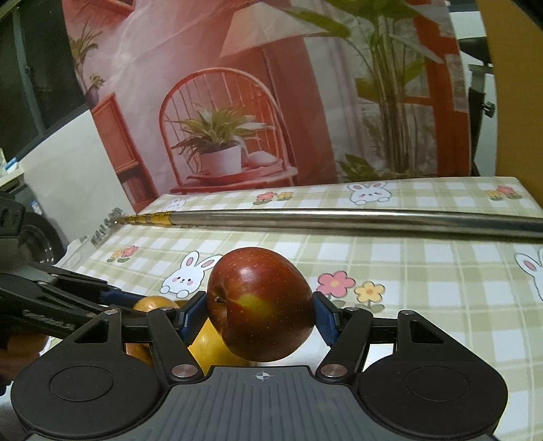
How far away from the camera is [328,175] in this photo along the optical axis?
70.1 centimetres

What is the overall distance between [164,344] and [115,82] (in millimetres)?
1007

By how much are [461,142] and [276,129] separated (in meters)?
0.53

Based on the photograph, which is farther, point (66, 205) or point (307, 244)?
point (66, 205)

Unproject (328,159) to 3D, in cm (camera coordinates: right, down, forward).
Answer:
(18.6, -21.7, 67.0)

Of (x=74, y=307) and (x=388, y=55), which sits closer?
(x=74, y=307)

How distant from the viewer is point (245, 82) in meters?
0.59

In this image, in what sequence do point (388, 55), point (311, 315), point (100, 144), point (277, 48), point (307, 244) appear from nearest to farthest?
point (311, 315)
point (307, 244)
point (388, 55)
point (277, 48)
point (100, 144)

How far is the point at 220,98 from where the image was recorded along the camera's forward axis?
0.64 m

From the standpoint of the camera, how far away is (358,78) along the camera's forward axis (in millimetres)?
503

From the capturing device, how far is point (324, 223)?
1.147 feet

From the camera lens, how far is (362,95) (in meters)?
0.53

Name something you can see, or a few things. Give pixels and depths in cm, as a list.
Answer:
- dark red apple [260,304]: 10.9 cm

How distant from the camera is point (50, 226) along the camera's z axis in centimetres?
121.5

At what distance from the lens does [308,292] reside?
0.410 feet

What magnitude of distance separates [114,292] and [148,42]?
805mm

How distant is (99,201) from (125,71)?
0.95 meters

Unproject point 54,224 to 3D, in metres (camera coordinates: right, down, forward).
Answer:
(-1.392, -0.090, 1.295)
